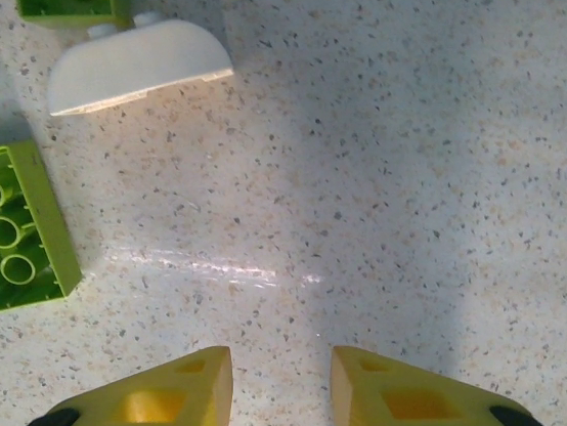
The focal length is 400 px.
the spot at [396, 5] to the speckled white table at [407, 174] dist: 71 millimeters
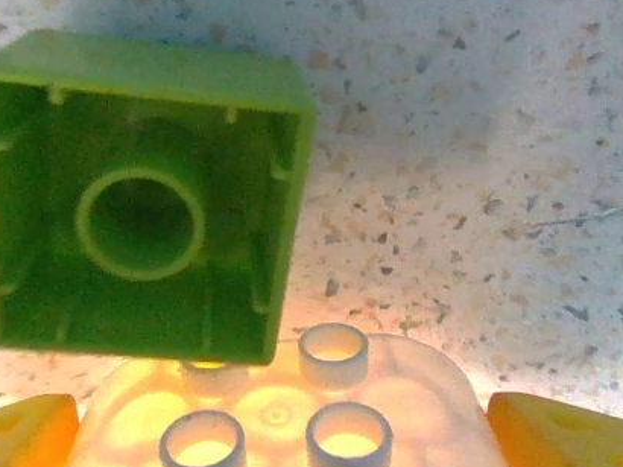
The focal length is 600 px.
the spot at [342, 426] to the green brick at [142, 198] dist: 35 millimeters
